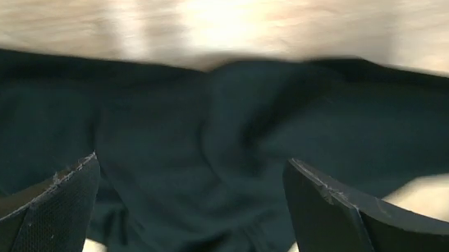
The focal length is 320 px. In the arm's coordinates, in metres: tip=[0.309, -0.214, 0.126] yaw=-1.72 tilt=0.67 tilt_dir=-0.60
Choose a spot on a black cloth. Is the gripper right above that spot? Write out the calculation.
Black cloth: pixel (194, 145)
Going straight down, the gripper lands at: (149, 112)
Offset right in the image ≈ 0.035 m
Offset up in the image ≈ -0.030 m
Image right, in the arm's axes = (cos(yaw), sin(yaw)) = (cos(-1.72), sin(-1.72)) = (-0.149, -0.989)
Image up, in the arm's axes = (-sin(yaw), cos(yaw)) = (0.989, -0.149)
Move = offset right × image right + offset up × image up = 0.035 × (-0.149, -0.989) + (-0.030) × (0.989, -0.149) = (-0.035, -0.030) m
Target = tip + move = (0.309, -0.214) + (-0.035, -0.030) = (0.274, -0.244) m
Distance to move = √((-0.035)² + (-0.030)²) = 0.046 m
Lined up (within 0.02 m)? 0.046 ≥ 0.02, so no
